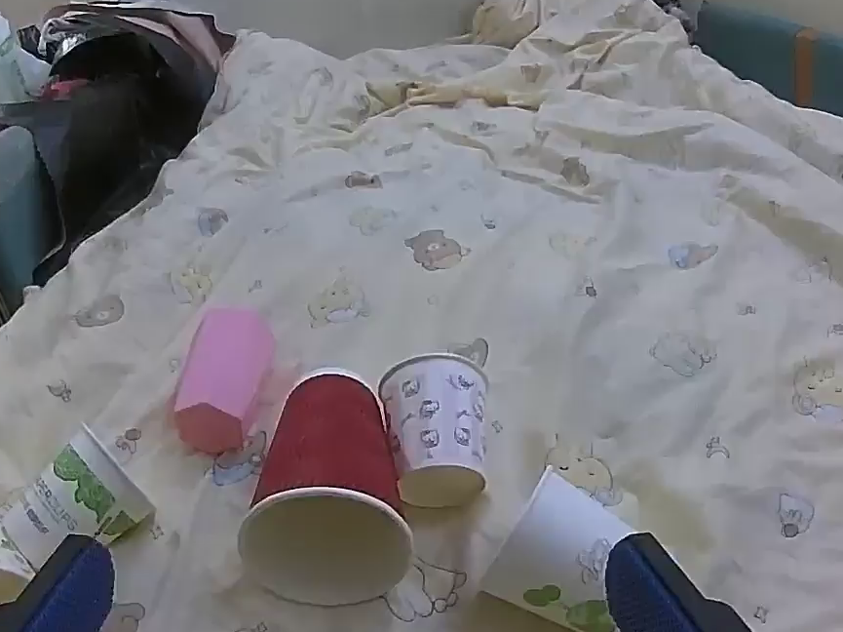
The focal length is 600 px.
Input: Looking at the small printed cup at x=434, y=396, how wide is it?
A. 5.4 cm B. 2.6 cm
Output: A
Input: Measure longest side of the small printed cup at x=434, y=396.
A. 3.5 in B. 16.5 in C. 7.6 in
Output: A
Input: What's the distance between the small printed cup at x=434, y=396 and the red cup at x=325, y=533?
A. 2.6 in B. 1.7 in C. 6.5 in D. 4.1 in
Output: D
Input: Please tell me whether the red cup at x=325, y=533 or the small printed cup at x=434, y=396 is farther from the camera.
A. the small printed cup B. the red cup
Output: A
